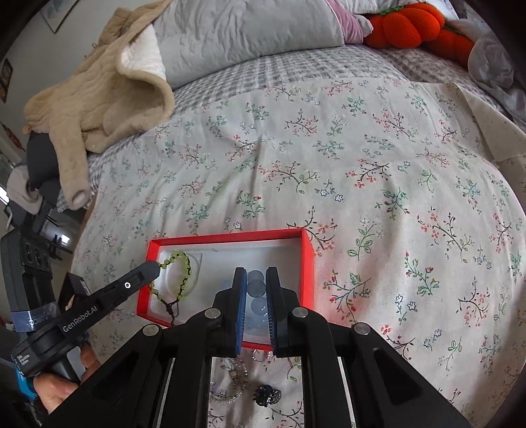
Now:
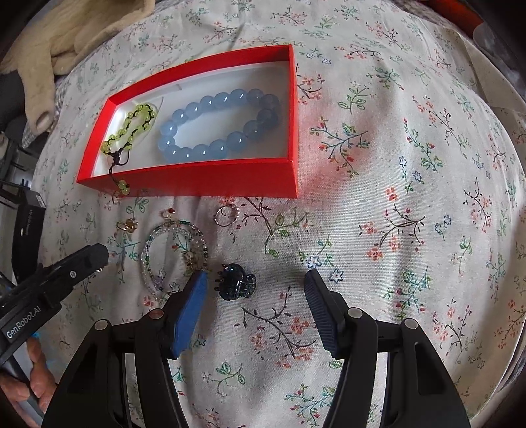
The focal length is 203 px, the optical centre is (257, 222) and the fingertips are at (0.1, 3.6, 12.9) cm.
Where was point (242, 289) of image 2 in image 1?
[271, 400]
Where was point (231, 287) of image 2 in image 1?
[264, 400]
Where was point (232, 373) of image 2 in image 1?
out of view
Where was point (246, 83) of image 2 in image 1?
[268, 261]
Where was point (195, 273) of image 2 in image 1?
[238, 385]
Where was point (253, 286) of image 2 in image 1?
[279, 397]
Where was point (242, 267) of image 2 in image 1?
[271, 386]
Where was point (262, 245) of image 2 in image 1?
[286, 373]
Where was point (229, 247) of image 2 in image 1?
[262, 373]
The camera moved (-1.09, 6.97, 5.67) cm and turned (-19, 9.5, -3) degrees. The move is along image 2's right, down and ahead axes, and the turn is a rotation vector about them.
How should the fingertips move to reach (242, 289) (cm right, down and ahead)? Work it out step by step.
In image 1: (271, 400)
Lens distortion: too large to triangulate
Depth by eye ≈ 12.3 cm
Right of the camera ≈ -1.0 cm
Down from the camera ≈ 4.2 cm
Offset = (right, down, depth) − fingertips = (-1.0, 4.2, 12.3) − (0.1, 3.6, 12.9) = (-1.1, 0.6, -0.6) cm
Between the fingers? yes
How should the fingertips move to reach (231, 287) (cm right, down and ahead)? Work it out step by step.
In image 1: (264, 400)
Lens distortion: too large to triangulate
Depth by eye ≈ 12.0 cm
Right of the camera ≈ -1.6 cm
Down from the camera ≈ 4.0 cm
Offset = (right, down, depth) − fingertips = (-1.6, 4.0, 12.0) − (0.1, 3.6, 12.9) = (-1.7, 0.4, -0.9) cm
Between the fingers? yes
